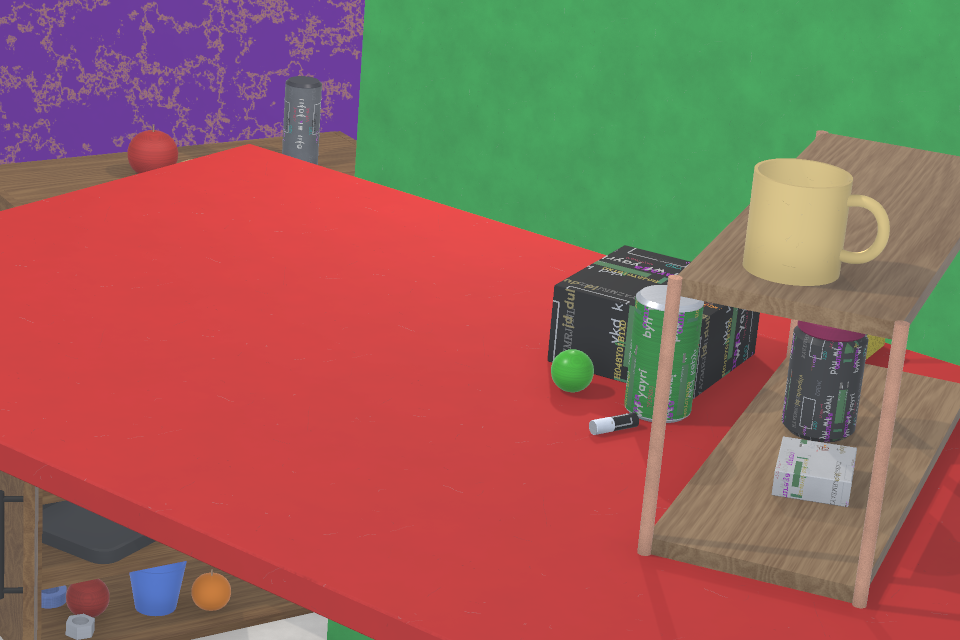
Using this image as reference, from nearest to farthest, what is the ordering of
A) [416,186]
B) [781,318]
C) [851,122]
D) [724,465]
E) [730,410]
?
[724,465] < [730,410] < [781,318] < [851,122] < [416,186]

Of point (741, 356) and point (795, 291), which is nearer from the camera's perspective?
point (795, 291)

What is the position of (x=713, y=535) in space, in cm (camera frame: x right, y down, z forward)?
(20.1, 18.5, 198.2)

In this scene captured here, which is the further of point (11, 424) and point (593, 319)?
point (593, 319)

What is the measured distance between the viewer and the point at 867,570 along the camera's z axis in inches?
74.68

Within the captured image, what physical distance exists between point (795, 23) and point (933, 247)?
78.3cm

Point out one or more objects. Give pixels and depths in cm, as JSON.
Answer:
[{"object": "ball", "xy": [572, 370], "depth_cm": 227.1}, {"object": "mug", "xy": [804, 222], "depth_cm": 186.9}]

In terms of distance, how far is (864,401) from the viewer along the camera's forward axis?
2293mm

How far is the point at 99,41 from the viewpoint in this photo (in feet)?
16.961

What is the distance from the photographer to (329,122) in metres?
5.112

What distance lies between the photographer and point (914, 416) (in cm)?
226.6

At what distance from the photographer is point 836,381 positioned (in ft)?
7.089

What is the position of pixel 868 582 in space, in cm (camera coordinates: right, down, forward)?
(32.1, 21.7, 190.2)

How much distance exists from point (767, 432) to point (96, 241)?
83.8 cm

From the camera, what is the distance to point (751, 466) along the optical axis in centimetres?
212.4

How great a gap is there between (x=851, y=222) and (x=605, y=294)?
0.341 metres

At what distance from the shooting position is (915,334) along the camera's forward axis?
2.741 m

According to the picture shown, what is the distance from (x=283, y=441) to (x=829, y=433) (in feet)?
1.689
